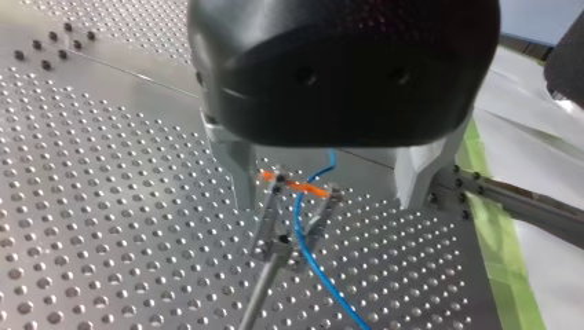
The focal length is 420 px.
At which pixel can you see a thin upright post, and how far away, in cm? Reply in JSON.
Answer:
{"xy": [266, 274], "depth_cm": 23.7}

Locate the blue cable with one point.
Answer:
[300,233]

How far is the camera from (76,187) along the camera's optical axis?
0.359 meters

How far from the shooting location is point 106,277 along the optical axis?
30.5 centimetres

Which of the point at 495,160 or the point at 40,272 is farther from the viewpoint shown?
the point at 495,160

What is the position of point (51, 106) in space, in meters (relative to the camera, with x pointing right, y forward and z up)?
(-0.243, 0.416, 0.071)

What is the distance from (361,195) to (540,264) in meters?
0.211

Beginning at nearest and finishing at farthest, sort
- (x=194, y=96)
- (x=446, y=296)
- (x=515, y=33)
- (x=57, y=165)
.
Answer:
(x=57, y=165) → (x=446, y=296) → (x=194, y=96) → (x=515, y=33)

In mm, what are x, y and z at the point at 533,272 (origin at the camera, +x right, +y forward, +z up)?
(253, 449, -102)

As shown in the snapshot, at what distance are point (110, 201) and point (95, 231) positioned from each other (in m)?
0.033

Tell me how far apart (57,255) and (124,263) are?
0.047m

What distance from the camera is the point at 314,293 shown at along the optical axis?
347 millimetres

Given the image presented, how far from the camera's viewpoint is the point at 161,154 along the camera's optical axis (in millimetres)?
414

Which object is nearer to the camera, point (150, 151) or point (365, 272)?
point (365, 272)

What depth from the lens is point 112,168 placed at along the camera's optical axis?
1.254 ft

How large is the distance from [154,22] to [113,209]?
14.23 inches

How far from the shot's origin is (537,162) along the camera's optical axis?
64.8cm

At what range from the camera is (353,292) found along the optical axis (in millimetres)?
363

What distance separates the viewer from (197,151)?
432 mm

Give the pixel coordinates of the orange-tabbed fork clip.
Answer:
[296, 186]
